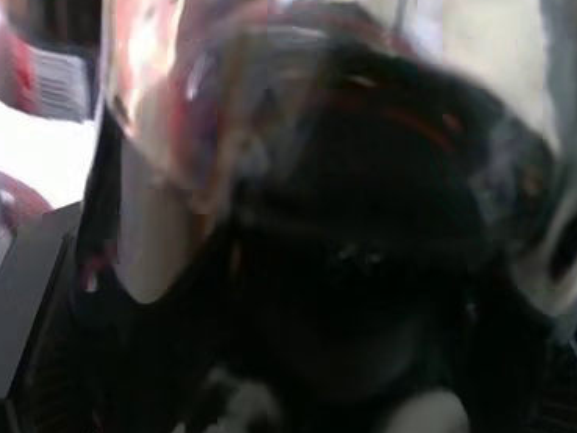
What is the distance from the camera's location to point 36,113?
6.01 inches

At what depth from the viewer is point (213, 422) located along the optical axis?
63 millimetres

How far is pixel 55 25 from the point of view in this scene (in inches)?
5.45

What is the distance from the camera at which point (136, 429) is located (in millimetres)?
66

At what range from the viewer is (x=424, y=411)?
0.211 feet

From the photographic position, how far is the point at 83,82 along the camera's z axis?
14.8 cm

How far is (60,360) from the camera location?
2.63 inches
